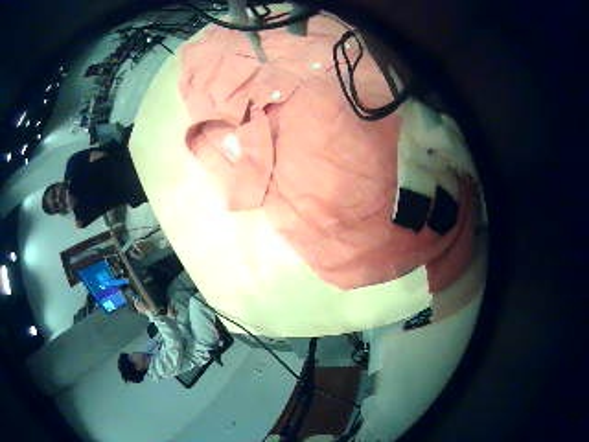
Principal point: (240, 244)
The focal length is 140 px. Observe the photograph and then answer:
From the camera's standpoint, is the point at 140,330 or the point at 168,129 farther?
the point at 140,330

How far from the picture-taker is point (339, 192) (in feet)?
0.365

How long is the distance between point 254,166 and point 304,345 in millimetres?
683

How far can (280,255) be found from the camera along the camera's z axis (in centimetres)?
20.4

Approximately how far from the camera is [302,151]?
4.75 inches

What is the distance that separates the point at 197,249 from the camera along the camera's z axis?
31.5 cm

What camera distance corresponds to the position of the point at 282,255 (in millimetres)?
203

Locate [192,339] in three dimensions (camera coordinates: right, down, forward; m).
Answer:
(-0.404, 0.795, 0.976)

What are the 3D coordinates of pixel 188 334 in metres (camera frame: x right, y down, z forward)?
(-0.438, 0.754, 0.994)

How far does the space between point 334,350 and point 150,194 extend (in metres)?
0.899

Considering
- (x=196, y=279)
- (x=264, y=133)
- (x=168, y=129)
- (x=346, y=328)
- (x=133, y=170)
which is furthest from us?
(x=133, y=170)

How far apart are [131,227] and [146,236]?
232.9cm

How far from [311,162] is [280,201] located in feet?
0.195

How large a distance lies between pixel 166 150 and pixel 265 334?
0.503 m

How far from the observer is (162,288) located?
187.7 cm

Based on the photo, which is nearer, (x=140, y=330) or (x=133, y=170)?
(x=133, y=170)

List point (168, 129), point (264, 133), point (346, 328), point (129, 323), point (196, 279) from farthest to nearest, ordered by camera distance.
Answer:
point (129, 323)
point (196, 279)
point (168, 129)
point (346, 328)
point (264, 133)

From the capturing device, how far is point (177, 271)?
1.962 m

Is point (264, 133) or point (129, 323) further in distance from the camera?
point (129, 323)

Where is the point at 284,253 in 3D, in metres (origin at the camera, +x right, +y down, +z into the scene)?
(0.065, 0.012, 0.200)

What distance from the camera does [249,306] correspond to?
0.971 feet

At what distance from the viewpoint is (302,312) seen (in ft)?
0.728

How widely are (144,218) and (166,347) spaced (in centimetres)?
226.9
